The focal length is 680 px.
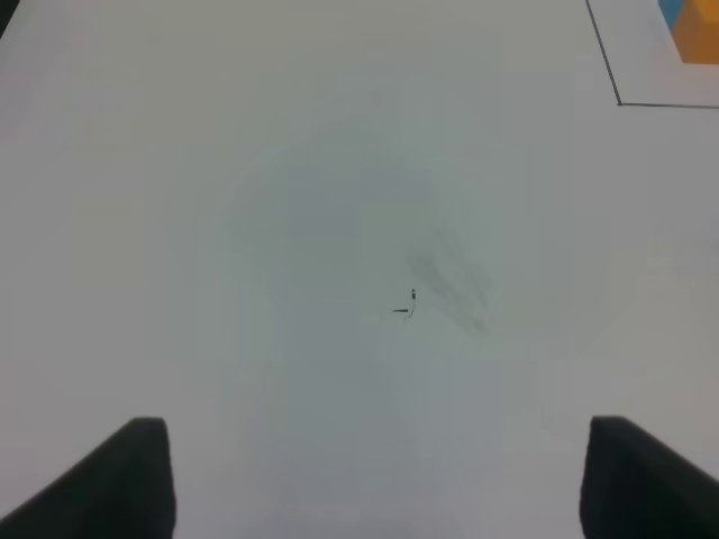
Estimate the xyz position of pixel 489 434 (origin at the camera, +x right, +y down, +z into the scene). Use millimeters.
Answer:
(69, 89, 362)

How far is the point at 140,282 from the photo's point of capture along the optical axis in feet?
1.345

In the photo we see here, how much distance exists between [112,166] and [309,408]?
219mm

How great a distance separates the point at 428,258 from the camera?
42.3 centimetres

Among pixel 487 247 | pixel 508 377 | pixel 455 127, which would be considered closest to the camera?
pixel 508 377

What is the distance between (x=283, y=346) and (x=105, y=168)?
0.597 feet

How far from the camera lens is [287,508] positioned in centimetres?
33.9

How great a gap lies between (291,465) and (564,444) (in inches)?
5.61

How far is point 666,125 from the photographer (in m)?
0.492

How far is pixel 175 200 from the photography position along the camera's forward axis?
445 millimetres

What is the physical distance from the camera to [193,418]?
0.364m

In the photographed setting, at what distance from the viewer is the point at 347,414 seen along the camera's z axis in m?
0.366

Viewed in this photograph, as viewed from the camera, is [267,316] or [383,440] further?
[267,316]

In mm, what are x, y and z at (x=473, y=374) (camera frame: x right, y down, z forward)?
(64, 61, 381)

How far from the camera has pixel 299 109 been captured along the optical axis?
49.3cm

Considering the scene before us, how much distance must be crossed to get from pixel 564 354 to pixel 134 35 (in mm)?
397

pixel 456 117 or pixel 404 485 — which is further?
pixel 456 117

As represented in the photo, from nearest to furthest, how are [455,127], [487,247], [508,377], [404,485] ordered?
[404,485]
[508,377]
[487,247]
[455,127]

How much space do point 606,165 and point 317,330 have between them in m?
0.232

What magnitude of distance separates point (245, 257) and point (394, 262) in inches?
3.64

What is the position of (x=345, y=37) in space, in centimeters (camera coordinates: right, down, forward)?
(-1.0, -17.9, 53.8)

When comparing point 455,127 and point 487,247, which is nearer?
point 487,247

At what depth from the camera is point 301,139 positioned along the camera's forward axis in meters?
0.477
